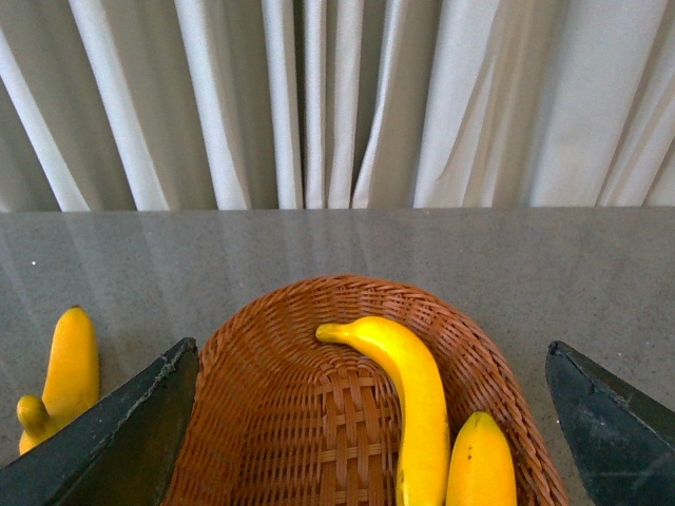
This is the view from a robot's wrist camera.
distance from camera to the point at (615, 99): 537 mm
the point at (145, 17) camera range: 534 mm
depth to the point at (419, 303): 370 mm
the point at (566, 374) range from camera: 92 mm
